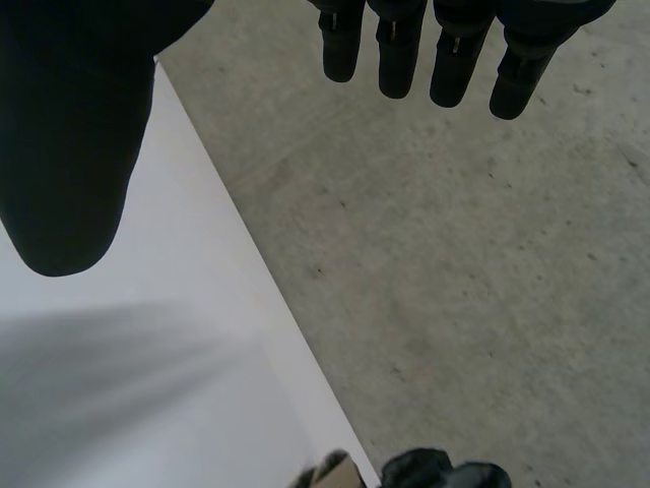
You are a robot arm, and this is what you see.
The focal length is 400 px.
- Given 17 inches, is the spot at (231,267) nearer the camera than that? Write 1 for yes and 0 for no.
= 0
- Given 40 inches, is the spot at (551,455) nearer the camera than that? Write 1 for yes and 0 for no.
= 1
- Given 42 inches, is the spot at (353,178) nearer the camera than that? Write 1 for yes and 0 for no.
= 1
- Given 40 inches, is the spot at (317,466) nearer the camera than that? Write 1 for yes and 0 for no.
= 1
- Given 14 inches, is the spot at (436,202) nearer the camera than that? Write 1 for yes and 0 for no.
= 0
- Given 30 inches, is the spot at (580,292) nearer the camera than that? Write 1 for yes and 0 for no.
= 1
